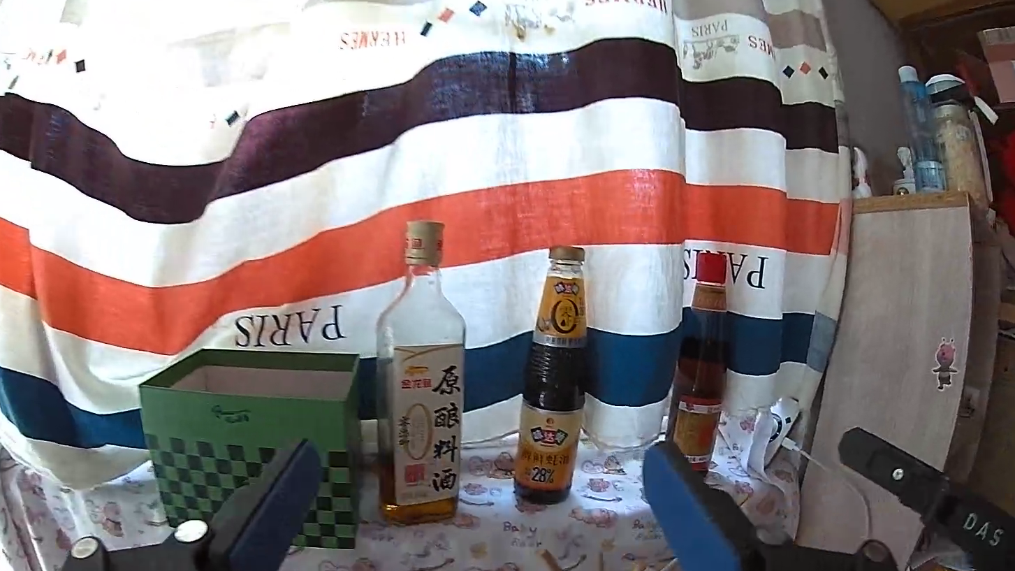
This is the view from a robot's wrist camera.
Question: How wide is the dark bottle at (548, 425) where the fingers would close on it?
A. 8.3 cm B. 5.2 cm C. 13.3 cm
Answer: B

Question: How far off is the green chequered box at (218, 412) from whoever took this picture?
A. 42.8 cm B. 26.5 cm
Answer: B

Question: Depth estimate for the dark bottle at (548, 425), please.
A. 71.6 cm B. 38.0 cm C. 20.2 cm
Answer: B

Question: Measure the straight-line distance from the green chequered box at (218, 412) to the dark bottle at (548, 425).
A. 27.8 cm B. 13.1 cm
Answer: A

